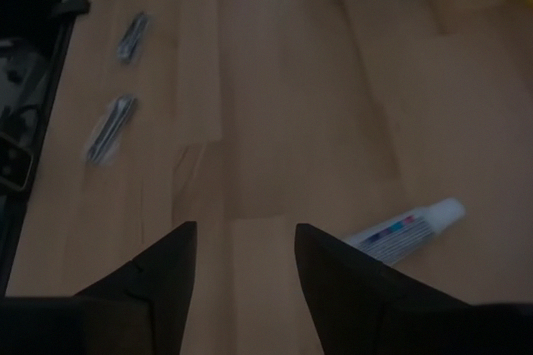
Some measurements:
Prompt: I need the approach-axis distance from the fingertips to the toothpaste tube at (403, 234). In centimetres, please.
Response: 8.8 cm

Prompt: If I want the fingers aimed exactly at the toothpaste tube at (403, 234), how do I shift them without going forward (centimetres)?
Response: right 10.8 cm; down 5.2 cm

